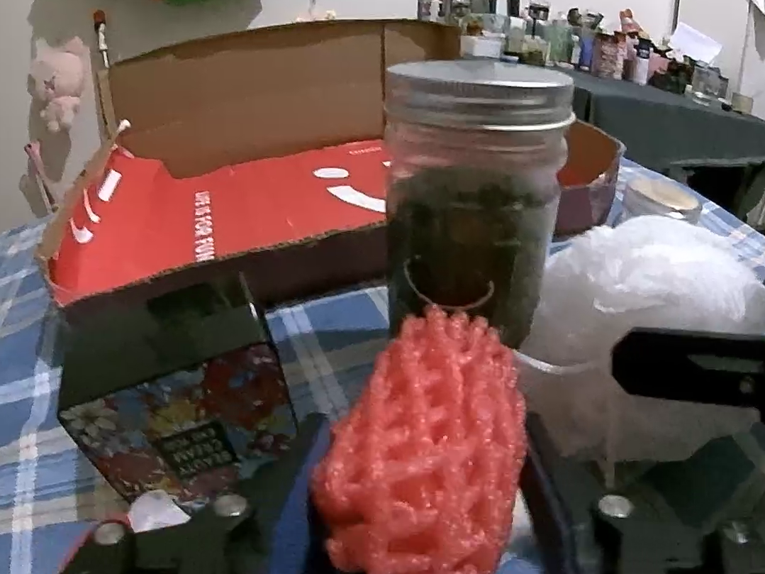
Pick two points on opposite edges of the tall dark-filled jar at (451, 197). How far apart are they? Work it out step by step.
Real size ≈ 5.2 cm
Edge pixels: (389, 190), (556, 210)
Size in the image = √((556 - 389)² + (210 - 190)²) = 168 px
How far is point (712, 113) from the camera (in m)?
0.959
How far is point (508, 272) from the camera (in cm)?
13.0
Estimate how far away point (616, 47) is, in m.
1.097
